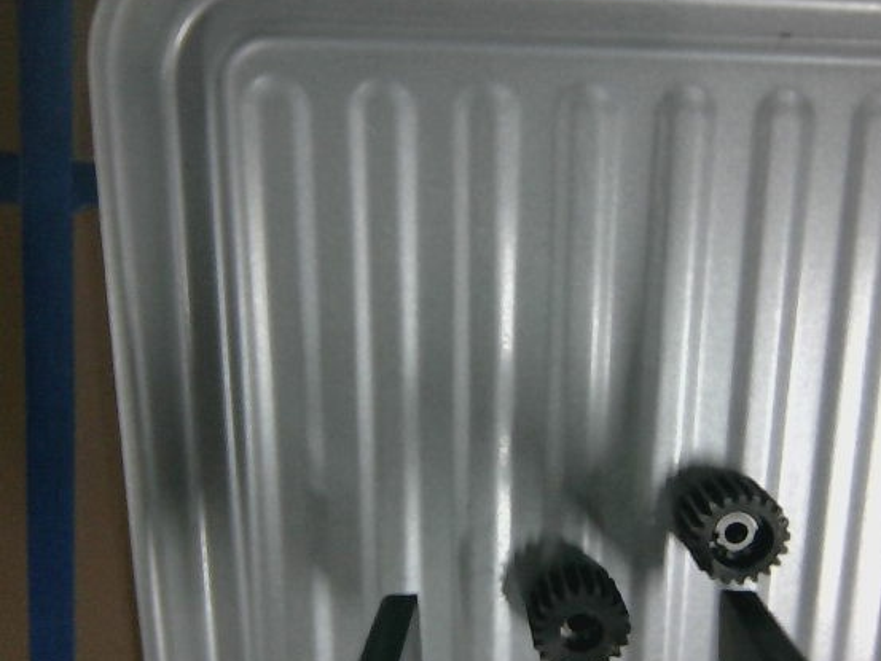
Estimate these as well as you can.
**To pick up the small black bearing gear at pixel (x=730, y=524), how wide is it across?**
2.4 centimeters.

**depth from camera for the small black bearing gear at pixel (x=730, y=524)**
16.0 centimeters.

